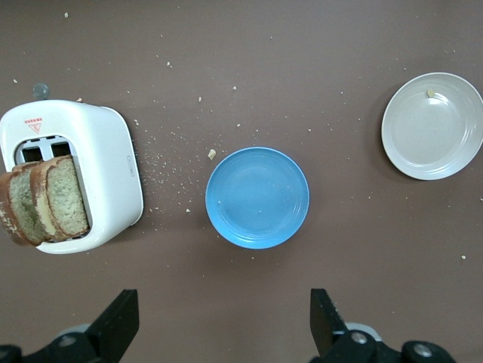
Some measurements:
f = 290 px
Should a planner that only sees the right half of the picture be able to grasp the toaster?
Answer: no
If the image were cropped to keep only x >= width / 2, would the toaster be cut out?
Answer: yes
